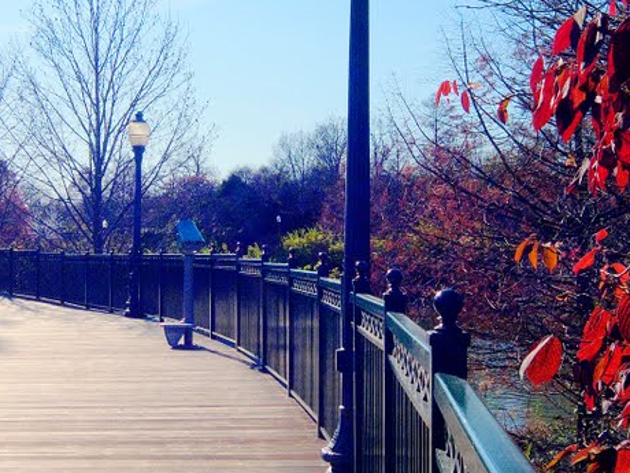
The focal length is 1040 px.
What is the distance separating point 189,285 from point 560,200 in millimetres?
9775

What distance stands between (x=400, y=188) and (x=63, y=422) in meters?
6.30

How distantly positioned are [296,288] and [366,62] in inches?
139

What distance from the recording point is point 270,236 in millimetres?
44895

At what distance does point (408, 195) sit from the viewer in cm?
1291

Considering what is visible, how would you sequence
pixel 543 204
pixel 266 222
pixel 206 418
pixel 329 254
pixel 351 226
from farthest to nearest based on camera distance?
pixel 266 222
pixel 329 254
pixel 206 418
pixel 543 204
pixel 351 226

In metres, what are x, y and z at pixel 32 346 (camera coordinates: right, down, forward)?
(-4.50, 1.75, 16.36)

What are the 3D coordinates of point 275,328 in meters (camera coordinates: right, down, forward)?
(-0.46, 1.05, 12.06)

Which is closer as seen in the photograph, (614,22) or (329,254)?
(614,22)

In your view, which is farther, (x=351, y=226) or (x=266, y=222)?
(x=266, y=222)

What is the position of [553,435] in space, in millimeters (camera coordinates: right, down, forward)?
(2048, 1706, 9294)

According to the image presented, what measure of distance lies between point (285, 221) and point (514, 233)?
36634 mm

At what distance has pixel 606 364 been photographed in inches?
128

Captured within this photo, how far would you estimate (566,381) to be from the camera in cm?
812

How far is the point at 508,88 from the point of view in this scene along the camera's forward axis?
6.95m

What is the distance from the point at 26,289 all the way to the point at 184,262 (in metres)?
14.4

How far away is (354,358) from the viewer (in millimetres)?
6328

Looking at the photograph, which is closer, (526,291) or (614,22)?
(614,22)

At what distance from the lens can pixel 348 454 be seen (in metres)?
6.64

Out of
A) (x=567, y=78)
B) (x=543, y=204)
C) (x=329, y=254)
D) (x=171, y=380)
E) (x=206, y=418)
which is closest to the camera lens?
(x=567, y=78)

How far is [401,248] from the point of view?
11.3m

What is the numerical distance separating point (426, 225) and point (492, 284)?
1203 millimetres

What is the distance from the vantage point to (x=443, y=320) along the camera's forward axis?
312 centimetres
